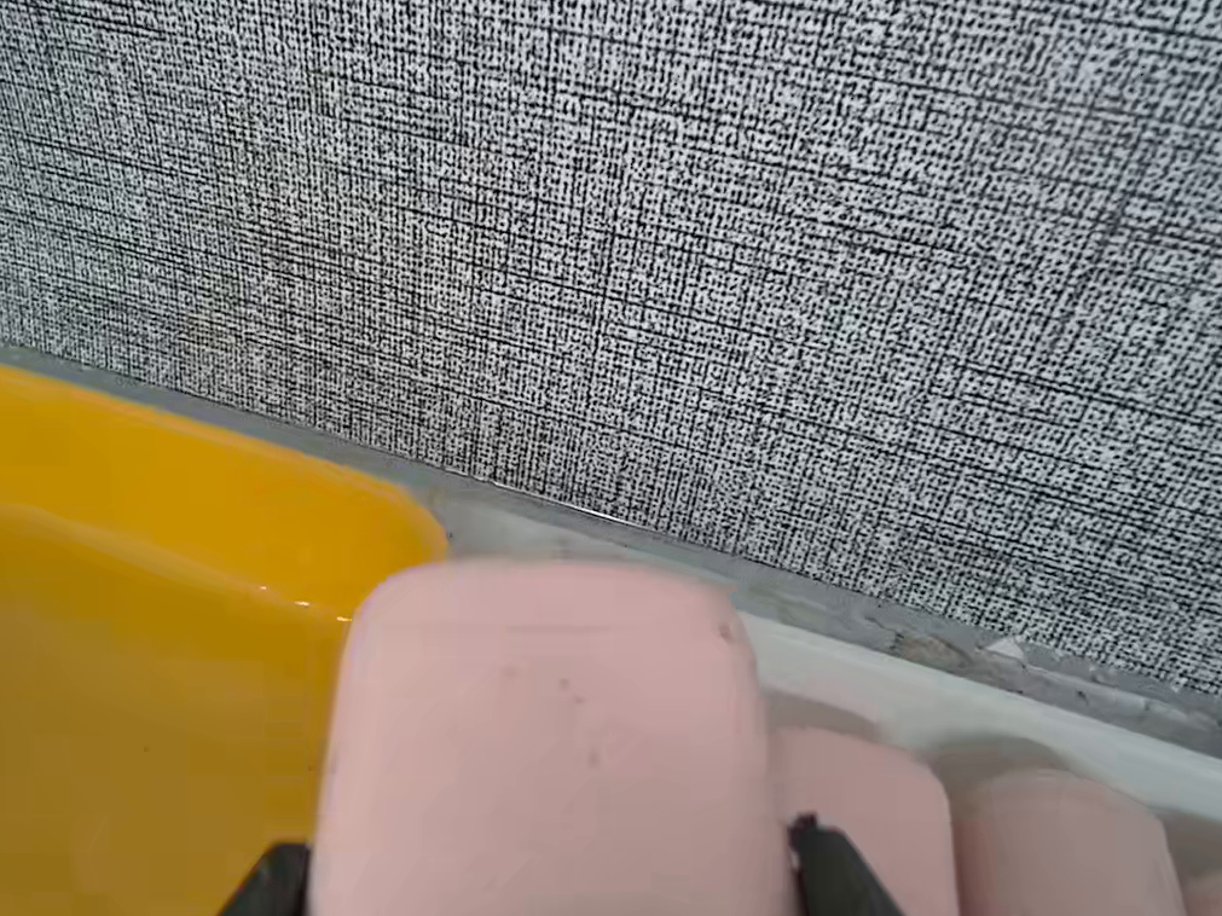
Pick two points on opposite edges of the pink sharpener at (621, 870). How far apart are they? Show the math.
Real span ≈ 4.7 cm
Edge pixels: (311, 870), (791, 870)
Span in pixels = 791 − 311 = 480 px
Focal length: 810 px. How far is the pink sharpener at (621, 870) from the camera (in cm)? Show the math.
Distance from the camera = focal length × real span / span in pixels = 810 × 4.7 / 480 = 7.9 cm
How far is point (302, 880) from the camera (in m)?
0.08
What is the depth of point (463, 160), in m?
0.39
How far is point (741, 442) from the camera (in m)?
0.41
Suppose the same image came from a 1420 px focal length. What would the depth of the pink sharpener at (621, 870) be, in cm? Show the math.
Distance from the camera = focal length × real span / span in pixels = 1420 × 4.7 / 480 = 13.9 cm
